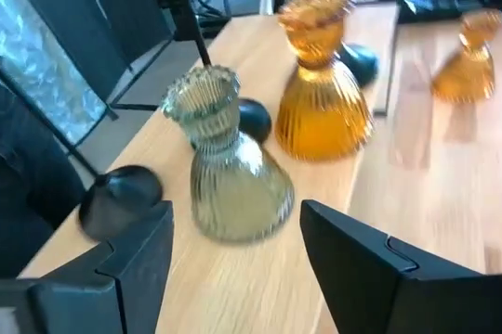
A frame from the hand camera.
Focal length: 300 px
fingertip-to-amber holder near (321, 88) distance: 0.115 meters
end effector tip to the pale green-grey holder near (231, 167) distance: 0.058 meters
